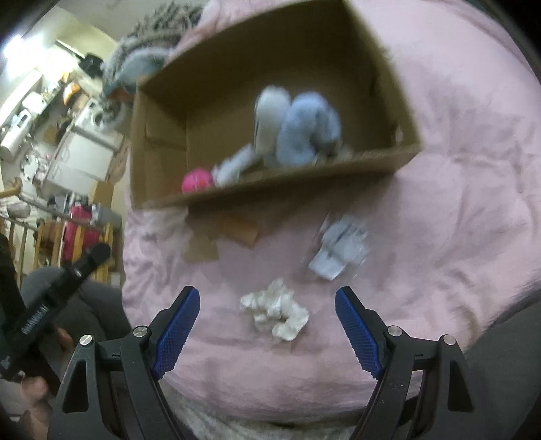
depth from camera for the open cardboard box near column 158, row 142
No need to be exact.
236 mm

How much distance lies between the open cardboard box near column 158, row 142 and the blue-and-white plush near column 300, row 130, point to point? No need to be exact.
200 mm

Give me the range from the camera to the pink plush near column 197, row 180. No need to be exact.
244 mm

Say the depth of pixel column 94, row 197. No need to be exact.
1496 mm

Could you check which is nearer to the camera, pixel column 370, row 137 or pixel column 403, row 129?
pixel column 403, row 129

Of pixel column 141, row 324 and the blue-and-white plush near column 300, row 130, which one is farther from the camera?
pixel column 141, row 324

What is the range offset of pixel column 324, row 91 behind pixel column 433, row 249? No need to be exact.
64 mm

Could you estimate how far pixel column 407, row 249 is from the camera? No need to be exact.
147 mm

